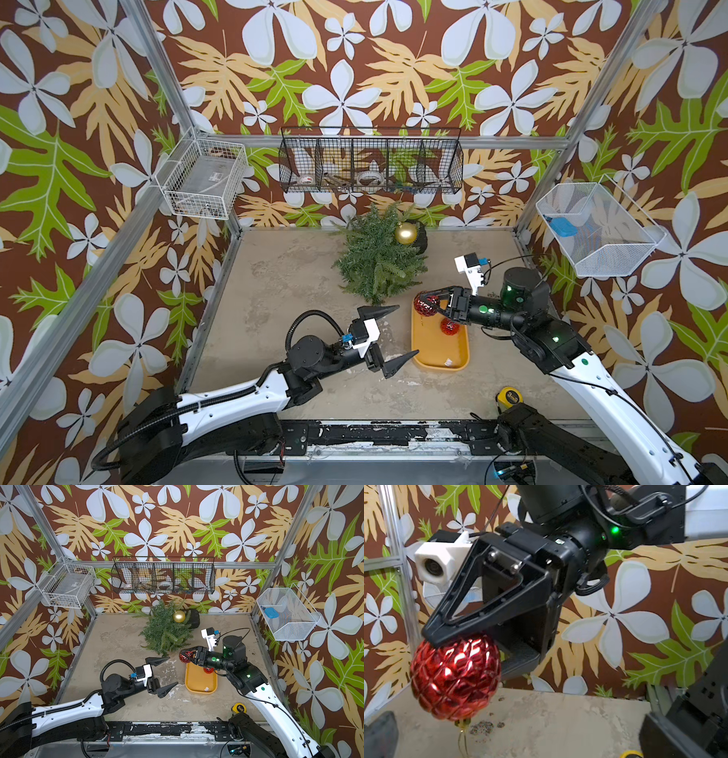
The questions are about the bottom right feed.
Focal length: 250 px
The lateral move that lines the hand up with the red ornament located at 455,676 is 4 centimeters left.
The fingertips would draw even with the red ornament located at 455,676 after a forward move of 4 centimeters.
